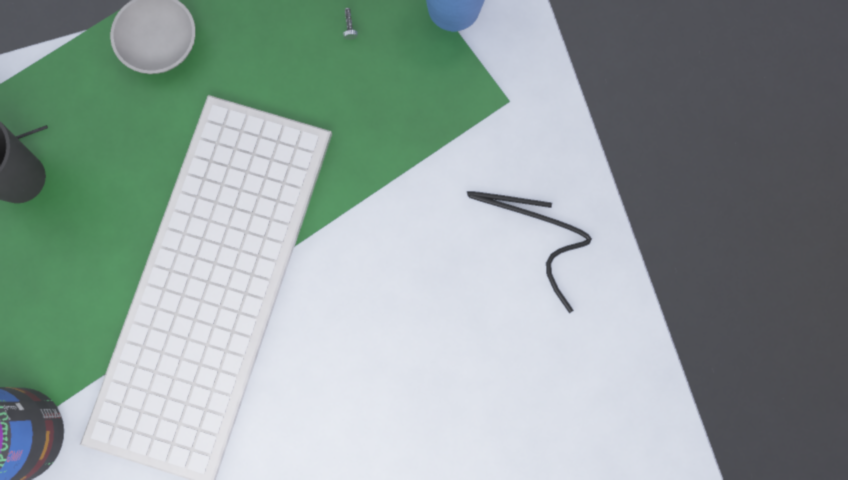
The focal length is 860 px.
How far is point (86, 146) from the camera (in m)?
0.865
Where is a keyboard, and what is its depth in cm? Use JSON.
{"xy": [207, 291], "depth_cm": 82.2}
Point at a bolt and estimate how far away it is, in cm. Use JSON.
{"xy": [350, 31], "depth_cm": 87.4}
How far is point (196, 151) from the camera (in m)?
0.847
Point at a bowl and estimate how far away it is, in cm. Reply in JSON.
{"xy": [153, 35], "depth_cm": 88.2}
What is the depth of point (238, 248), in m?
0.831
